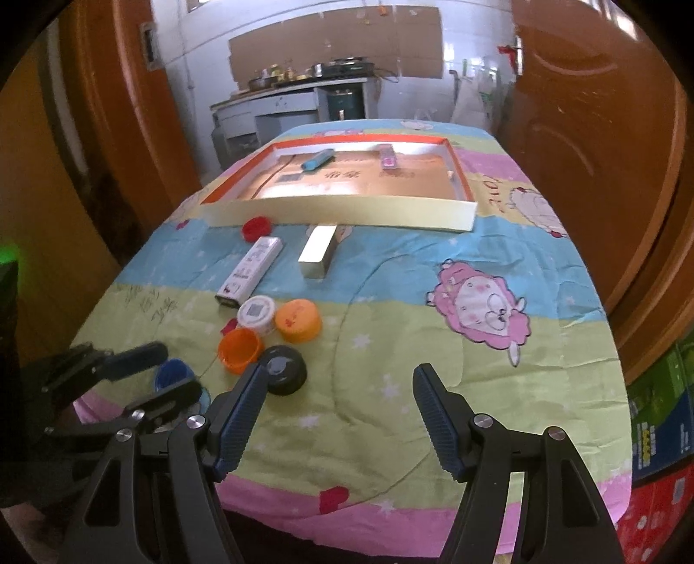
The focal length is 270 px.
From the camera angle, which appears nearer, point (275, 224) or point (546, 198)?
point (275, 224)

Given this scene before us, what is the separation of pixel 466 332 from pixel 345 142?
14.48 inches

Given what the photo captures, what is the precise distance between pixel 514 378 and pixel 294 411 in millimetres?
133

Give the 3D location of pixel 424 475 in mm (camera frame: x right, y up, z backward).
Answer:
(41, -89, -108)

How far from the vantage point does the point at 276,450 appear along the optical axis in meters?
0.125

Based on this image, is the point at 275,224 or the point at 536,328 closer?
the point at 536,328

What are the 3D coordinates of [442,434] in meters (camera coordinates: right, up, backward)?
(0.033, -0.046, -0.077)

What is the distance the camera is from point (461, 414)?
7.7 centimetres

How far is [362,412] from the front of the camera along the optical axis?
0.445ft

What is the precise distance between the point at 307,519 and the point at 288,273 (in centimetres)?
17.9

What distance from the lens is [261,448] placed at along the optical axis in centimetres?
12.6

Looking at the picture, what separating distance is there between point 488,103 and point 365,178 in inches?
53.71

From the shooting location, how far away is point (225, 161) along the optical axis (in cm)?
202.8

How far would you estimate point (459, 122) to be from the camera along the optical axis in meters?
1.175

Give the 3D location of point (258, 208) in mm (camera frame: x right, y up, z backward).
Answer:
(-87, 92, -259)

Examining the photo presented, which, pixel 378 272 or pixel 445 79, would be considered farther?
pixel 445 79

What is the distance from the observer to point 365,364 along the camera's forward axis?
0.156 meters

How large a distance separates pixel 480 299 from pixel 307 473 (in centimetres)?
16.0

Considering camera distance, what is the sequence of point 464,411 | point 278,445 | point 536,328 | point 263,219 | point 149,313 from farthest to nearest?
point 263,219, point 149,313, point 536,328, point 278,445, point 464,411

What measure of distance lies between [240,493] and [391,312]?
0.148 meters

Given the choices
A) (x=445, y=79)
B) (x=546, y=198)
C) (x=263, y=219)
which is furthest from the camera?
(x=445, y=79)

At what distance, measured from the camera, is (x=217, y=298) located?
0.200 metres

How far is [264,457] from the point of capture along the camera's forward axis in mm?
123
